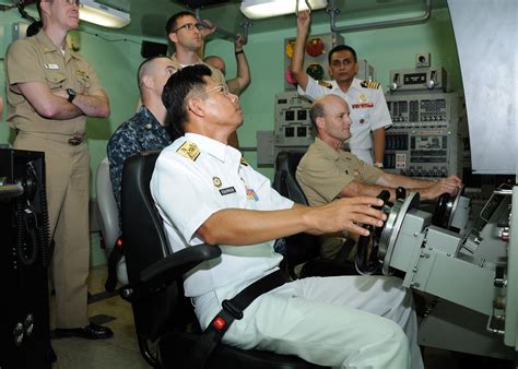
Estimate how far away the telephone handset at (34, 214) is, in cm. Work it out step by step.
Edge pixels: (33, 161), (32, 264)
Physical size ~ 37.3 cm
Size in the image = sqrt((33 - 32)**2 + (264 - 161)**2) = 103 px
Focal length ~ 480 px
Distance = focal length * physical size / size in the image = 480 * 37.3 / 103 = 173.8 cm
